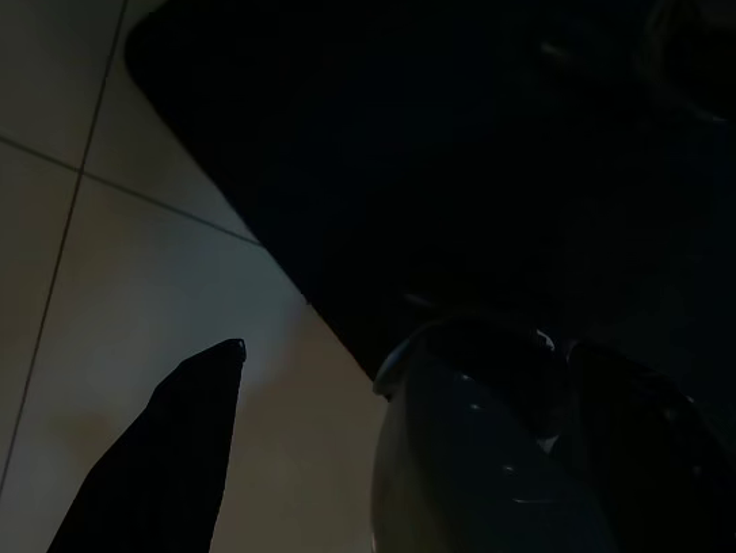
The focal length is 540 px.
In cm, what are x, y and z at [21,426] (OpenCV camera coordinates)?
(-43.3, 18.7, 66.5)

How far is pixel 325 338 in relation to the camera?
0.59 metres

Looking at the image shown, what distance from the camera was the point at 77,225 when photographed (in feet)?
1.92

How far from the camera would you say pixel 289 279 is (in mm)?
580

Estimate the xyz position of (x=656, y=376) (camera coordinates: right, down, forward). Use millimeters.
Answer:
(47, 16, 88)

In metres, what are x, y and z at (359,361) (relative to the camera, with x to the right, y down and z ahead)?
(-0.010, 0.095, 0.605)

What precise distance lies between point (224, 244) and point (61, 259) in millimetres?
189

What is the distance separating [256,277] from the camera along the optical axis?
58.4cm

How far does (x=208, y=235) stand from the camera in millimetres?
583

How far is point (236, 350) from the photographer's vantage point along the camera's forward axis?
104 mm

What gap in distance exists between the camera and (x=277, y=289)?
1.911 feet

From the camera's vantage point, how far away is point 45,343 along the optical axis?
63.5 centimetres

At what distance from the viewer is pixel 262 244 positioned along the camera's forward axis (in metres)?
0.58
